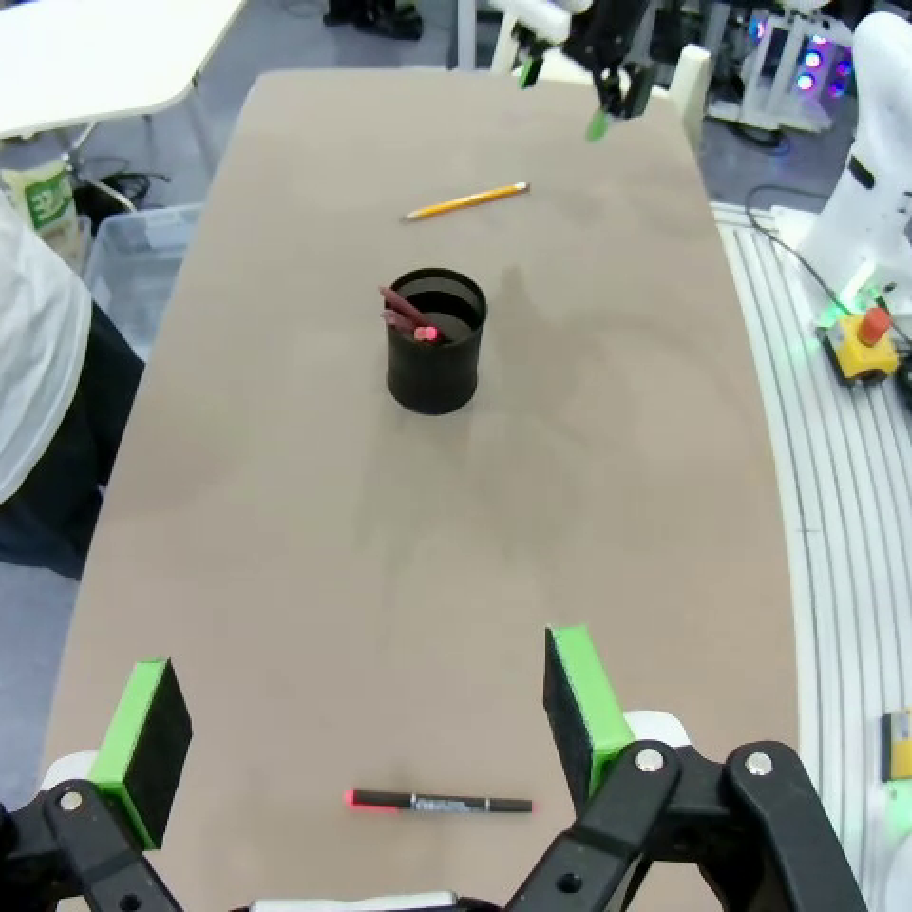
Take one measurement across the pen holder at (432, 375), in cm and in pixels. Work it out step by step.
Physical size ~ 12.5 cm
Edge pixels: (423, 413), (443, 268)
Size in pixels = sqrt((443 - 423)**2 + (413 - 268)**2) = 146 px
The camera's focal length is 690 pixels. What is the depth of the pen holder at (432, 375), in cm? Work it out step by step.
Depth = focal length * physical size / size in pixels = 690 * 12.5 / 146 = 59.1 cm
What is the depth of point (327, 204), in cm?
73.2
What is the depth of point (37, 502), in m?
0.789
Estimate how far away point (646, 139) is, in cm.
76.7
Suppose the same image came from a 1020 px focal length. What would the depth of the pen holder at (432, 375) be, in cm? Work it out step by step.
Depth = focal length * physical size / size in pixels = 1020 * 12.5 / 146 = 87.3 cm
